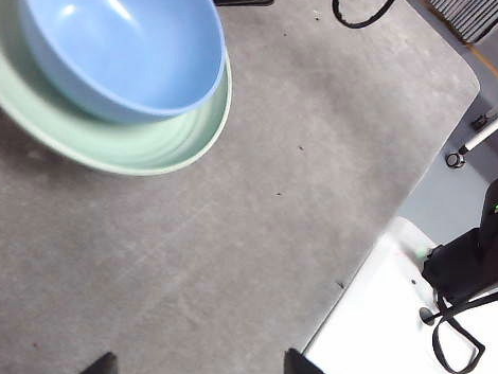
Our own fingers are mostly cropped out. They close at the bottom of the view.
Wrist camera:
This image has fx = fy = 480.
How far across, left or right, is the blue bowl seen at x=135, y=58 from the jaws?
Left 5.9 centimeters.
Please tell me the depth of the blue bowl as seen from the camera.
41.0 centimeters.
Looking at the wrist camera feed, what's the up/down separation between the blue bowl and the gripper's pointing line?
Up 7.9 centimeters.
